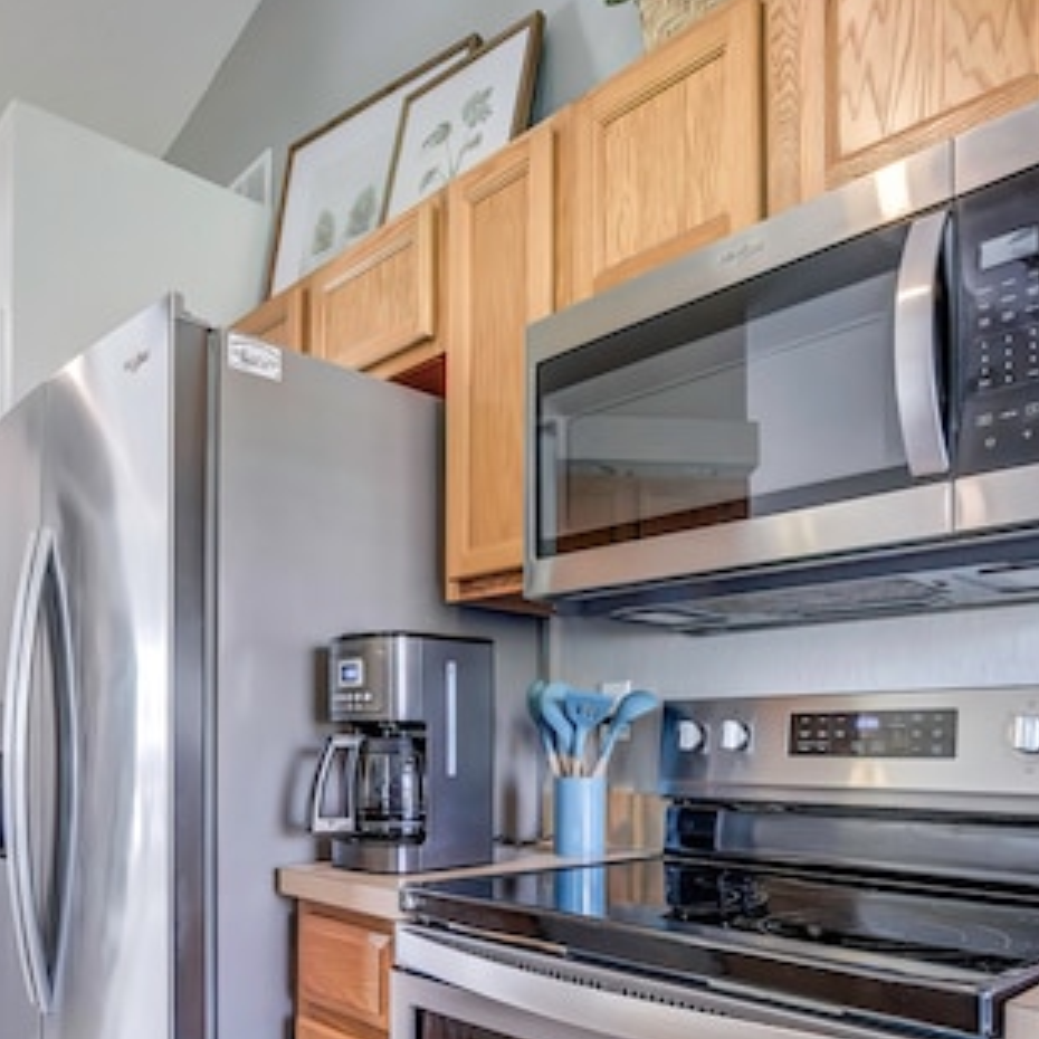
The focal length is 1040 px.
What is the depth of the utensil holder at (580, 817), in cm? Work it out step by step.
Edges: (580, 775), (580, 861)
Actual span ≈ 14.6 cm
Span in the image = 861 - 775 = 86 px
Distance = focal length × actual span / span in the image = 1040 × 14.6 / 86 = 176.6 cm
